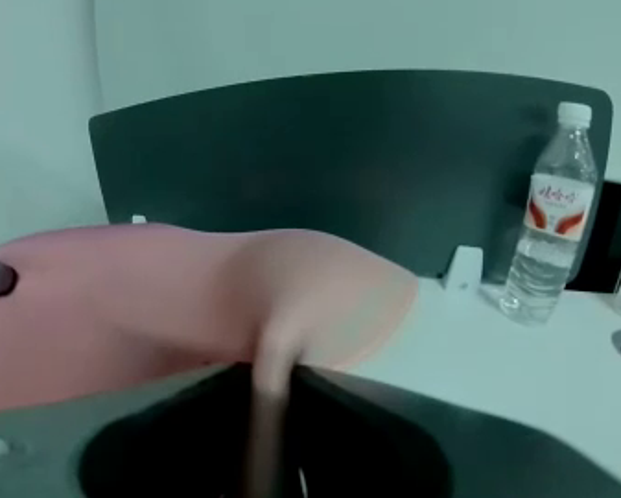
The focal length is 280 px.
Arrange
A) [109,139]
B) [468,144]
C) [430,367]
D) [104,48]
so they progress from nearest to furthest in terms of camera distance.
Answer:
[430,367], [468,144], [109,139], [104,48]

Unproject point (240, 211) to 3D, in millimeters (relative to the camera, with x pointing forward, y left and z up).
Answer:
(395, 102, 55)

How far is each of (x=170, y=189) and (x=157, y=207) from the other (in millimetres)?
54

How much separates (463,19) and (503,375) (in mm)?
515

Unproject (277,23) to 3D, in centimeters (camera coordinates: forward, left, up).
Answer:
(42.5, 5.1, 42.2)

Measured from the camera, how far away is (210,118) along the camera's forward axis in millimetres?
341

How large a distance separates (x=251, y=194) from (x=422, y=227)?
230 millimetres

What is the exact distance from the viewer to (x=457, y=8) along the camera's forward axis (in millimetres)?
351

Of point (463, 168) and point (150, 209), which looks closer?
point (463, 168)

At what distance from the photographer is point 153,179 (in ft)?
1.36

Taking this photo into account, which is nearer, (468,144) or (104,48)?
(468,144)

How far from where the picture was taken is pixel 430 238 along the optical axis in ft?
1.11

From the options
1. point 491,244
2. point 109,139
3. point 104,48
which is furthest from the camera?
point 104,48

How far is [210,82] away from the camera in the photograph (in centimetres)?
50.1

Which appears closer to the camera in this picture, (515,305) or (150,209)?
(515,305)

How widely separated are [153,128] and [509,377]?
54.6 cm

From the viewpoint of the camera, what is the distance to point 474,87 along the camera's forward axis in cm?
25.1

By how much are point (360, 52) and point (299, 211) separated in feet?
1.02

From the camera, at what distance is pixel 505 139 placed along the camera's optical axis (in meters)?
0.27

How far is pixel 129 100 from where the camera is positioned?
1.843ft

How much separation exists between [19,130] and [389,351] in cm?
86.1

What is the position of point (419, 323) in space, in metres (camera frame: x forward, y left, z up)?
(0.296, -0.118, -0.081)

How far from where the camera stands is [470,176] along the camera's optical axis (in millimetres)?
293
